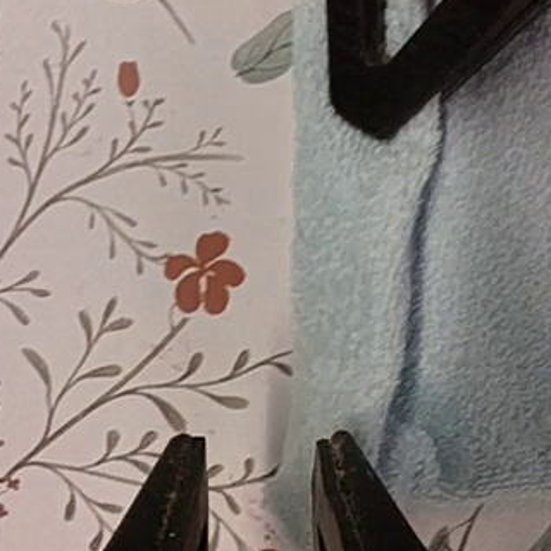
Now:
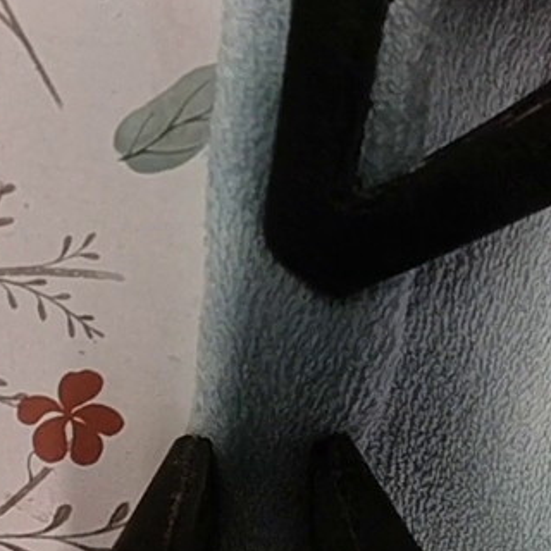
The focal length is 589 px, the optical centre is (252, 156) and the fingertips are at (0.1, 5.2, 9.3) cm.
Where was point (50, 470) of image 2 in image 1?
[188, 320]
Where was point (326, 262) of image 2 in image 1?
[372, 114]
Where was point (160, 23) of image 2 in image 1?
out of view
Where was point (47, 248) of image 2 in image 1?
[188, 140]
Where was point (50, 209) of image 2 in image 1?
[189, 113]
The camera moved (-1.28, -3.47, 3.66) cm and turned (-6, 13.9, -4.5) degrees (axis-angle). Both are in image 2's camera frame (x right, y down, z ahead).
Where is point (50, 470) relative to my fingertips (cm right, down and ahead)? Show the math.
In image 1: (188, 320)
Lens distortion: too large to triangulate
Depth ≈ 9.1 cm
Right of the camera ≈ -3.6 cm
Down from the camera ≈ 5.6 cm
From the fingertips = (right, down, depth) - fingertips = (-3.6, 5.6, 9.1) - (0.1, 5.2, 9.3) = (-3.7, 0.4, -0.2) cm
Between the fingers? maybe
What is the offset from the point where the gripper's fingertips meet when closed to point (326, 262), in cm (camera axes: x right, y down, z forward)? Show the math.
In image 1: (372, 114)
Lens distortion: small
With the camera's turn undone = (372, 114) rotated by (6, -13.9, 4.5) degrees = (233, 56)
Shift in y = 56 - 262 = -206 px
Pixels from centre = 56 - 156 = -100 px
Depth = (focal length × move down - pixels from centre × move ahead) / shift = (589 × (-3.47) - (-100) × 3.66) / (-206) = (-2043.83 - (-366)) / (-206) = -1677.83 / (-206) = 8.1 cm
Right of the camera = (x - centre x) × depth / focal length = (326 - 252) × 8.1 / 589 = 1.0 cm
Down from the camera = (y - centre y) × depth / focal length = (262 - 156) × 8.1 / 589 = 1.5 cm
From the fingertips = (right, down, depth) - fingertips = (1.0, 1.5, 8.1) - (0.1, 5.2, 9.3) = (0.9, -3.7, -1.2) cm
Between the fingers? no
